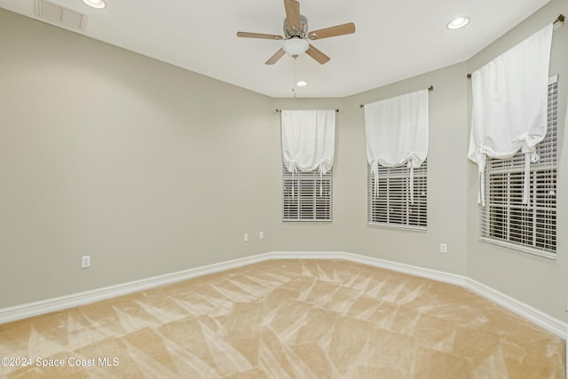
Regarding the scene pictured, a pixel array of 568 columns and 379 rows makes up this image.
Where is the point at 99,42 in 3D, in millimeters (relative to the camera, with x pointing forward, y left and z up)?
(2965, 2062, 1649)

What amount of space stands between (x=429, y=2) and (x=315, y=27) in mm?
1035

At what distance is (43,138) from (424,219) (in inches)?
184

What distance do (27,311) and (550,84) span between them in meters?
5.35

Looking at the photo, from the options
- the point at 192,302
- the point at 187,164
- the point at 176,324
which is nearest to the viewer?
the point at 176,324

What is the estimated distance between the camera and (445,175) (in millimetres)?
3596

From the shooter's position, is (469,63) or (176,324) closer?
(176,324)

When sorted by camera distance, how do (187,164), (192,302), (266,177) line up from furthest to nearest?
(266,177)
(187,164)
(192,302)

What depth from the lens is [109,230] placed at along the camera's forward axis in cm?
305

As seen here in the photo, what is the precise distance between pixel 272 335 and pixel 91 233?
2261mm

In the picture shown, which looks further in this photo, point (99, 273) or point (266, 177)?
point (266, 177)

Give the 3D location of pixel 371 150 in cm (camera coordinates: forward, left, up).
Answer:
(432, -143, 64)

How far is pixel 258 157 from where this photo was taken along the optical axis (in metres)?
4.57

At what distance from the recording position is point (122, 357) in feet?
6.38

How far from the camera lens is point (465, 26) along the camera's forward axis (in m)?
2.68

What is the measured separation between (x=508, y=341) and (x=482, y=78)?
9.02 ft

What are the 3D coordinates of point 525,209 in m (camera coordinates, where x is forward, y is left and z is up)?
(2.66, -2.43, -0.20)

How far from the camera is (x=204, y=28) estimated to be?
2.75 meters

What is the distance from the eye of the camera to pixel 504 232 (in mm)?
2924

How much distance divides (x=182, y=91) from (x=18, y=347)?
3.10 meters

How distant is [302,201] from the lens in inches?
187

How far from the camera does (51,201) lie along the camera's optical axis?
2.70 metres
